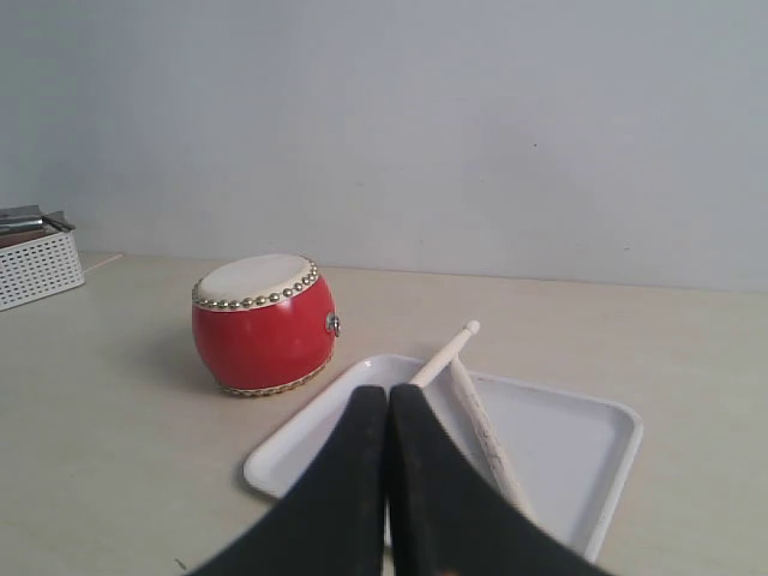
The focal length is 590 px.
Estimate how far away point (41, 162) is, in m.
1.029
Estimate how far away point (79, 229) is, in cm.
106.3
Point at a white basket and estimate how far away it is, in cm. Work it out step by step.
Pixel: (37, 265)
Endpoints: (27, 241), (43, 296)
Size in the image = √((43 - 27)² + (296 - 241)²) = 57 px
Physical size ≈ 8.7 cm
Depth = focal length · physical size / size in the image = 590 · 8.7 / 57 = 90.1 cm
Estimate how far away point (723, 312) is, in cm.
58.1
